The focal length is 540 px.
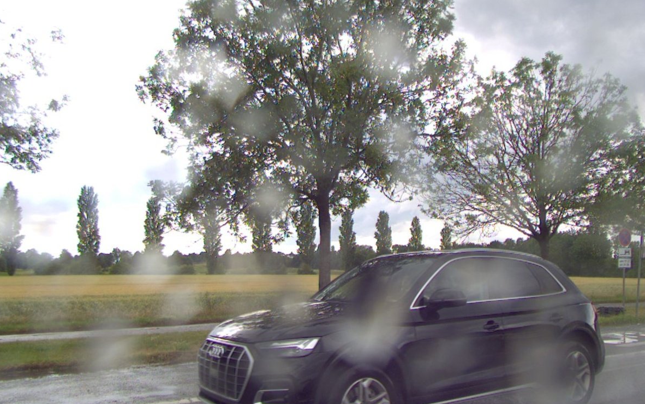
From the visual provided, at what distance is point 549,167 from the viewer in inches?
913

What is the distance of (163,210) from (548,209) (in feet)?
55.6

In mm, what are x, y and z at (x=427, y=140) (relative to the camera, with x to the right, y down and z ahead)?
(4096, -2268, 21695)

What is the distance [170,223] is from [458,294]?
45.1ft

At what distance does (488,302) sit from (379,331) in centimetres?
116

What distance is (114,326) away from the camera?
1414 centimetres

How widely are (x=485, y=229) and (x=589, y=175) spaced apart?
23.2ft

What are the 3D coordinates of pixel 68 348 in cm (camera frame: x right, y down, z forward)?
(-473, 261, 955)

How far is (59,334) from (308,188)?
37.7 feet

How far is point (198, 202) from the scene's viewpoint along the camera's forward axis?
709 inches

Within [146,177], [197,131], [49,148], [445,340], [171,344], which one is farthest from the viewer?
[146,177]

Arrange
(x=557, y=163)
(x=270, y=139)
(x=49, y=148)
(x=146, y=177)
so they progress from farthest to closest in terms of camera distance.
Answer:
1. (x=557, y=163)
2. (x=270, y=139)
3. (x=146, y=177)
4. (x=49, y=148)

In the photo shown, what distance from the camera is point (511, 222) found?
2871cm

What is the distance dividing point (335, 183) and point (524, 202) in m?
13.1

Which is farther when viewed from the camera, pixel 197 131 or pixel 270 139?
pixel 270 139

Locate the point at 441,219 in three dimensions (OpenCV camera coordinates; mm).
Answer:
(5761, 850, 26572)

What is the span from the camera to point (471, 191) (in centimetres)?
2721

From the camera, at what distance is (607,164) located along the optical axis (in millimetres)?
27561

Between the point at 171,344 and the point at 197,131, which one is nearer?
the point at 171,344

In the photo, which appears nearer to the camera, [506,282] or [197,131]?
[506,282]

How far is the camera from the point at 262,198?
19.6m

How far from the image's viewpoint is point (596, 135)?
78.6 feet

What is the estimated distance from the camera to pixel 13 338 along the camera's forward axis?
10302mm
